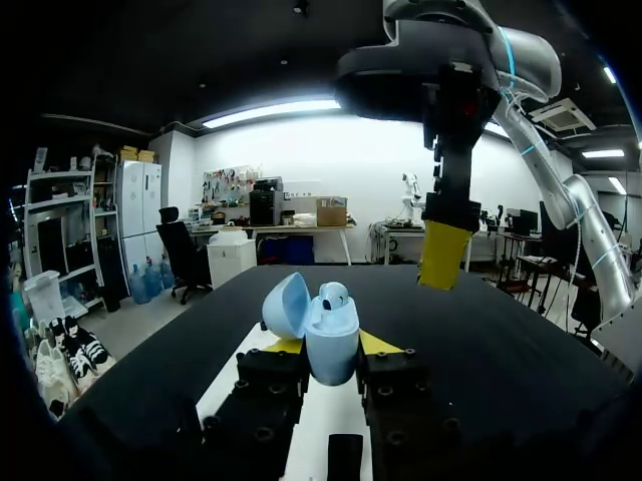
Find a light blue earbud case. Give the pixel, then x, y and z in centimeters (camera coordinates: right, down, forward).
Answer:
[329, 336], at (-0.3, 3.7, 8.7)

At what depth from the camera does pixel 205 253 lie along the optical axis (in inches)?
82.14

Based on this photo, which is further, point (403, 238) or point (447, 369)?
point (403, 238)

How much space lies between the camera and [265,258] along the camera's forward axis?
8.984 ft

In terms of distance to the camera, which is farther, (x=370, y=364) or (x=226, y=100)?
(x=226, y=100)

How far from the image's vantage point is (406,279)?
0.534 metres

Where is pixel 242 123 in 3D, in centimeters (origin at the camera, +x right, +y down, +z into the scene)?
(-158.8, -219.0, 285.8)

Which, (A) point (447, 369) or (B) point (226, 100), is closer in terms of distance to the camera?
(A) point (447, 369)

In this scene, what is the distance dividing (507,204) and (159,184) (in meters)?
5.738

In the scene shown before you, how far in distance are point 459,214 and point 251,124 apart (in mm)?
3773

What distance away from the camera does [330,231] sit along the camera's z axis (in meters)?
3.033

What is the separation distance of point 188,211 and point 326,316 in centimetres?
400.0

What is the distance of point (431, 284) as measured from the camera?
0.115 metres

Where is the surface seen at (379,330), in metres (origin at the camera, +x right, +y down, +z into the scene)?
(0.067, 0.118, 0.301)

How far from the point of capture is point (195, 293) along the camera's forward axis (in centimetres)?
222.5

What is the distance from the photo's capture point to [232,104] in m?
2.366

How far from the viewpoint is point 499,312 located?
30.7 cm

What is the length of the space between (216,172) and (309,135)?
5.557ft
